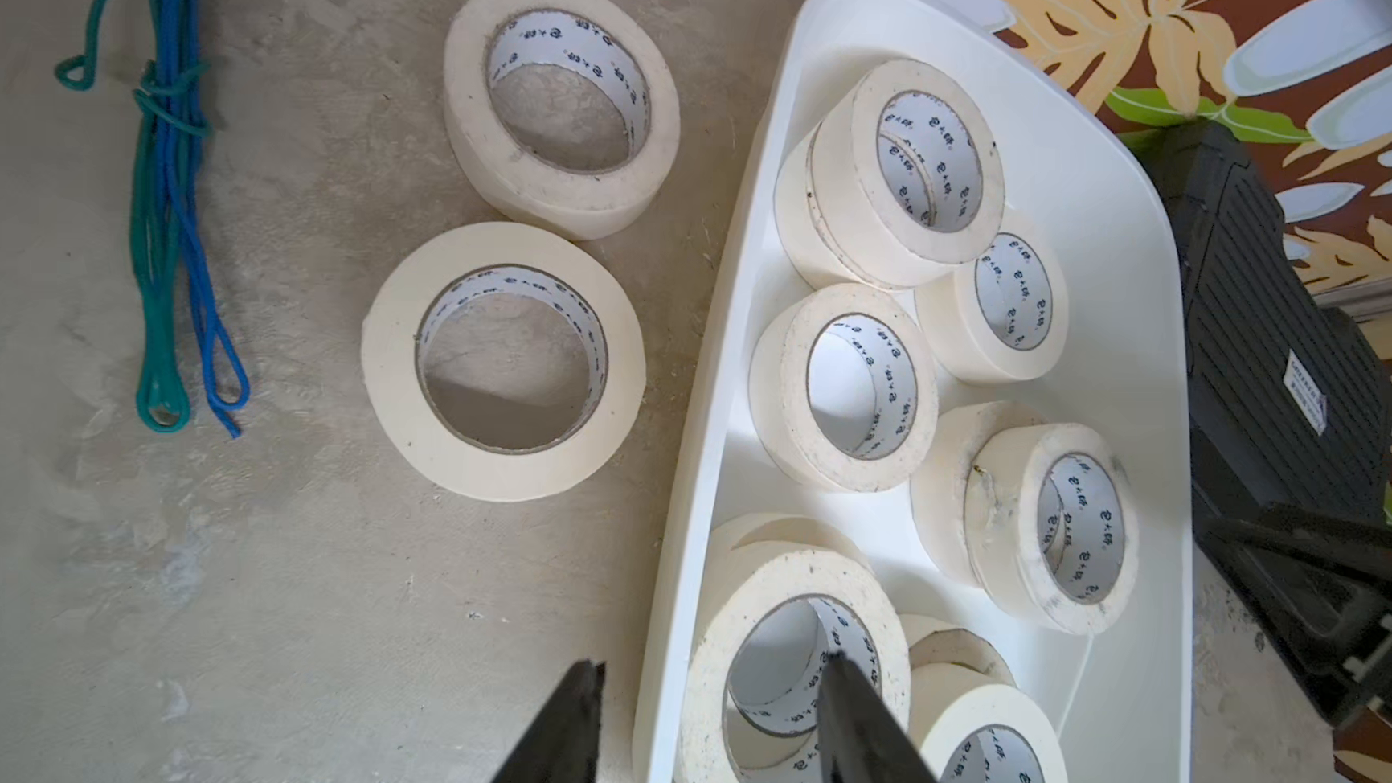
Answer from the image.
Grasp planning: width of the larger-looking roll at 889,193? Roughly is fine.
approximately 6 inches
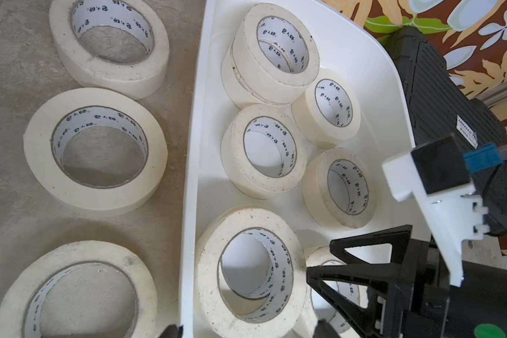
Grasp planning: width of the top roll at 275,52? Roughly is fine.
approximately 4 inches
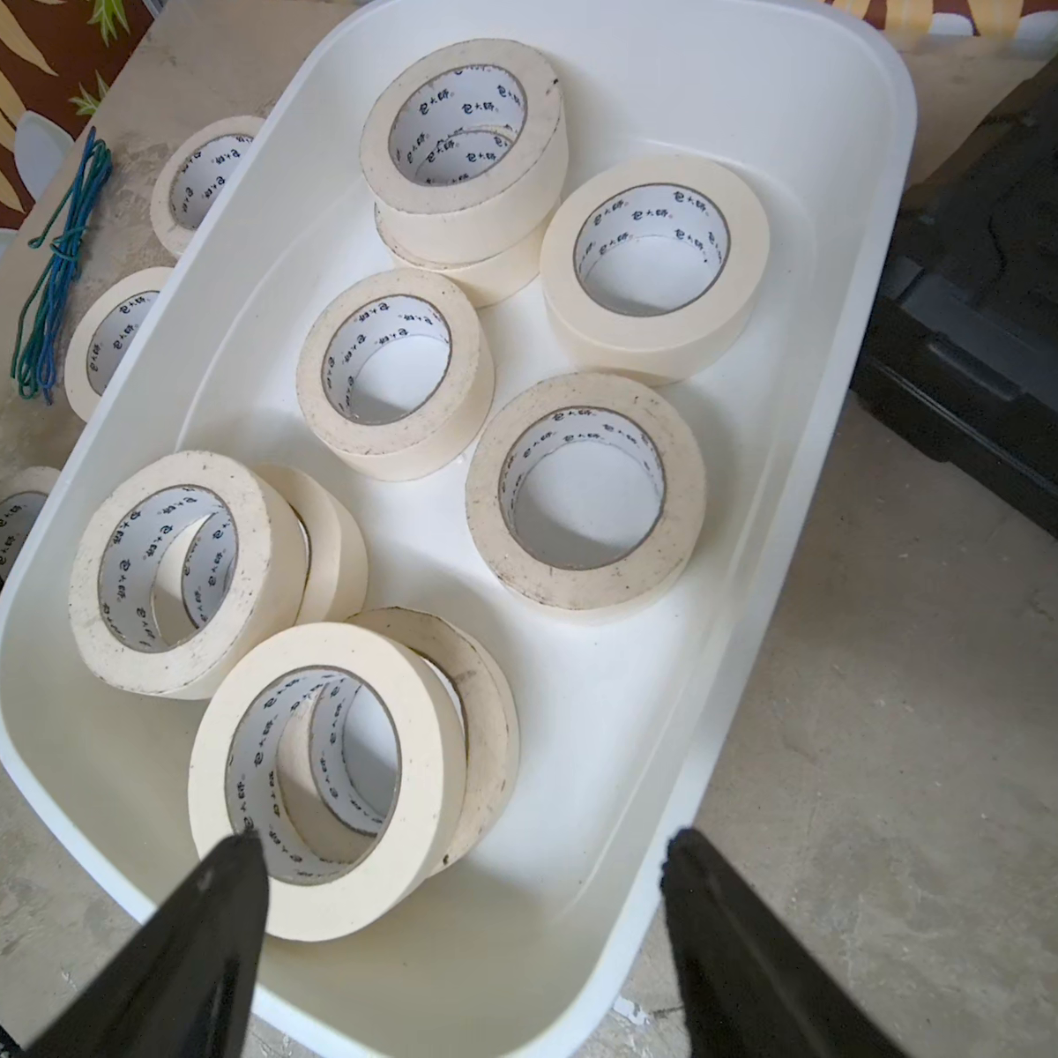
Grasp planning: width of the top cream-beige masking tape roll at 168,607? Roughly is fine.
approximately 5 inches
